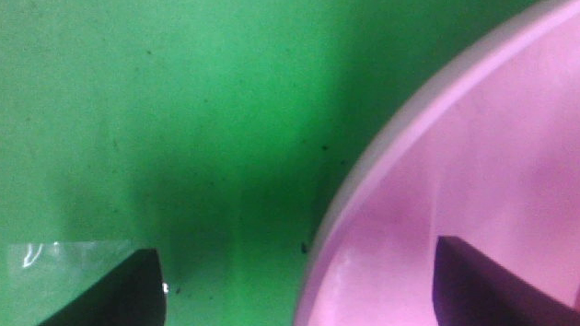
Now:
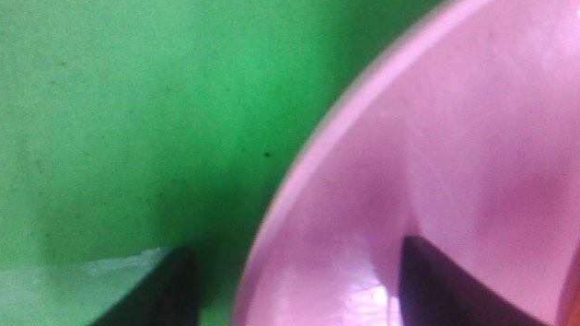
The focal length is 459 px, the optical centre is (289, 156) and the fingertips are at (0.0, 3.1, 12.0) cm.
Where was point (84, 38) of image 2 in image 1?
[170, 30]
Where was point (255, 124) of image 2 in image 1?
[316, 119]
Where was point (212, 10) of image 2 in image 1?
[290, 11]
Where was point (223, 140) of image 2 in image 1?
[285, 132]
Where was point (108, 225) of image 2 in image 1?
[173, 203]
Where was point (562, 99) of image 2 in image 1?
out of view
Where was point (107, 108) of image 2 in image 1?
[184, 95]
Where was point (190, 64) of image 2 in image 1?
[263, 61]
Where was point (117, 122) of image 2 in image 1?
[192, 108]
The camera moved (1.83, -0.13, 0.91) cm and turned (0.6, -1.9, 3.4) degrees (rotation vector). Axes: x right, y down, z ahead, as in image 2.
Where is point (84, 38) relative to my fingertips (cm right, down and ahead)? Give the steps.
Match in image 1: (170, 30)
Lens distortion: small
Without the rotation = (170, 30) rotated by (-0.6, 1.9, -3.4) degrees = (179, 43)
Parallax in x = 179 − 84 = 95 px
Pixels from centre = 179 − 289 = -110 px
Depth = (focal length × move right − pixels from centre × move ahead) ÷ parallax = (459 × 1.83 − (-110) × 0.91) ÷ 95 = (839.97 − (-100.1)) ÷ 95 = 940.07 ÷ 95 = 9.9 cm
Right of the camera = (x − centre x) × depth ÷ focal length = (84 − 289) × 9.9 ÷ 459 = -4.4 cm
Down from the camera = (y − centre y) × depth ÷ focal length = (38 − 156) × 9.9 ÷ 459 = -2.5 cm
From the fingertips = (right, down, depth) − fingertips = (-4.4, -2.5, 9.9) − (0.0, 3.1, 12.0) = (-4.4, -5.6, -2.1) cm
Would closing now pinch that exact spot? no
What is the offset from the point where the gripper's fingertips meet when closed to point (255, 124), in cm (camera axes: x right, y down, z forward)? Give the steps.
Match in image 1: (316, 119)
Lens distortion: small
Without the rotation = (316, 119) rotated by (-0.6, 1.9, -3.4) degrees = (329, 122)
Parallax in x = 329 − 255 = 74 px
Pixels from centre = 329 − 289 = 40 px
Depth = (focal length × move right − pixels from centre × move ahead) ÷ parallax = (459 × 1.83 − 40 × 0.91) ÷ 74 = (839.97 − 36.4) ÷ 74 = 803.57 ÷ 74 = 10.9 cm
Right of the camera = (x − centre x) × depth ÷ focal length = (255 − 289) × 10.9 ÷ 459 = -0.8 cm
Down from the camera = (y − centre y) × depth ÷ focal length = (124 − 156) × 10.9 ÷ 459 = -0.8 cm
From the fingertips = (right, down, depth) − fingertips = (-0.8, -0.8, 10.9) − (0.0, 3.1, 12.0) = (-0.8, -3.9, -1.1) cm
Would closing now pinch that exact spot? no
